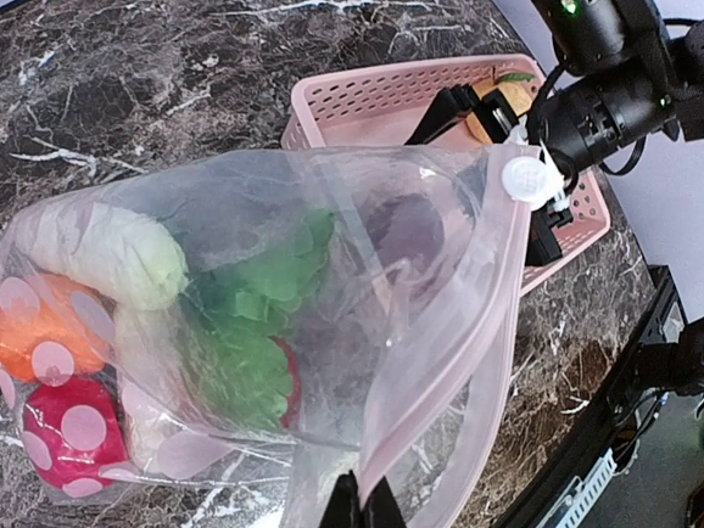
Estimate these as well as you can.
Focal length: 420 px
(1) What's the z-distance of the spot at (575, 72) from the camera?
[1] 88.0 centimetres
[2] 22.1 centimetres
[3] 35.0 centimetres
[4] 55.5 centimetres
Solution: [2] 22.1 centimetres
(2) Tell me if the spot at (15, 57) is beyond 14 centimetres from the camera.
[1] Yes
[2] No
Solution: [1] Yes
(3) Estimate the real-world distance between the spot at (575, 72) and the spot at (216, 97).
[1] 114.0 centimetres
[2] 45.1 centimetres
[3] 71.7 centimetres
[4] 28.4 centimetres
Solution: [4] 28.4 centimetres
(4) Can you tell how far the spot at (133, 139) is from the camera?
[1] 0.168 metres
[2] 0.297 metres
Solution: [2] 0.297 metres
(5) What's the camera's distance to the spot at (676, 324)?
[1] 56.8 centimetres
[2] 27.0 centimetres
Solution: [1] 56.8 centimetres
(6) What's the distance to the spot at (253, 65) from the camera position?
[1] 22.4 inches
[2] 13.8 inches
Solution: [2] 13.8 inches
